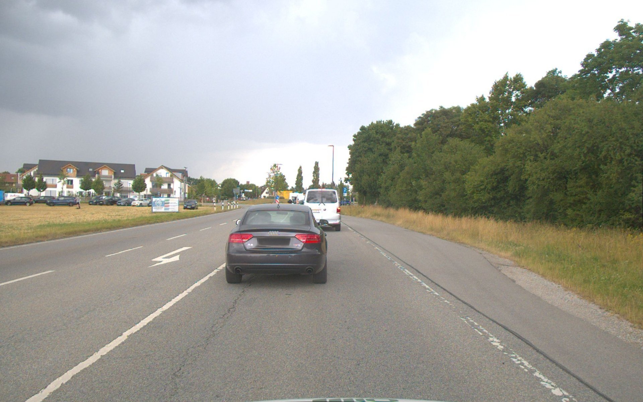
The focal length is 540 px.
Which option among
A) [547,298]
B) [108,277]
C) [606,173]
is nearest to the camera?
[547,298]

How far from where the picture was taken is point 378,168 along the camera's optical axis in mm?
68699

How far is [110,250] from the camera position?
16.2 m

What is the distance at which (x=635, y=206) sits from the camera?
74.1 feet

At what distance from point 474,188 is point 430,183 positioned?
34.5ft

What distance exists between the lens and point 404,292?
900 cm

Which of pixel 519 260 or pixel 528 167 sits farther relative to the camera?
pixel 528 167

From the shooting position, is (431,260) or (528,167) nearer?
(431,260)

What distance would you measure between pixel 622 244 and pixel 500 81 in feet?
122

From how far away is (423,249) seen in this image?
57.0 feet

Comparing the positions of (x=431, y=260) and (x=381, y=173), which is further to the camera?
(x=381, y=173)

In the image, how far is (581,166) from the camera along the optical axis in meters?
24.8

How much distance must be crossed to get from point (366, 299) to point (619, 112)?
1765 centimetres

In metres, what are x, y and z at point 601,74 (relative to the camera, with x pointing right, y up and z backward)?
(20.22, 8.68, -39.85)

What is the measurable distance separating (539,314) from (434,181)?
37.9 meters

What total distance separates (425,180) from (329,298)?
39.0m

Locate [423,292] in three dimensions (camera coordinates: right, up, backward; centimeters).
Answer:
(160, -150, -896)

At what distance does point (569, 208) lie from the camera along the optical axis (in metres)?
25.1

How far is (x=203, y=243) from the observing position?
19110 mm

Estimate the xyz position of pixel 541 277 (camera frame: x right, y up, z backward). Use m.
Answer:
(4.72, -1.68, -11.87)

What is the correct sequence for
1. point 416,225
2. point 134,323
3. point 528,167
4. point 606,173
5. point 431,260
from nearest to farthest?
point 134,323 → point 431,260 → point 606,173 → point 528,167 → point 416,225

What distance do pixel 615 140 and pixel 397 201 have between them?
29503mm

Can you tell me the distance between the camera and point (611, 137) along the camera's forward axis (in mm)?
20978
